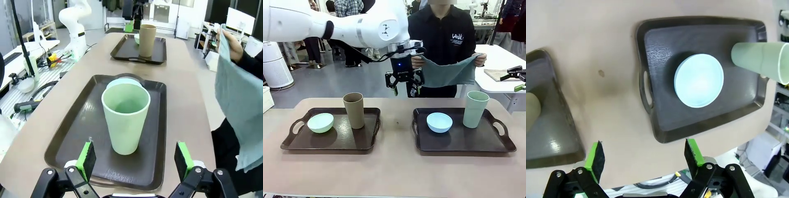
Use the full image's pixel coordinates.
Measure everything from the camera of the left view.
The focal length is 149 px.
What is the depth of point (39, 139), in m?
0.37
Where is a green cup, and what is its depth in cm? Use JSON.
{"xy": [125, 119], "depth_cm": 24.3}
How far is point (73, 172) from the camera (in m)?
0.09
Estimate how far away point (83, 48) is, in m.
1.02
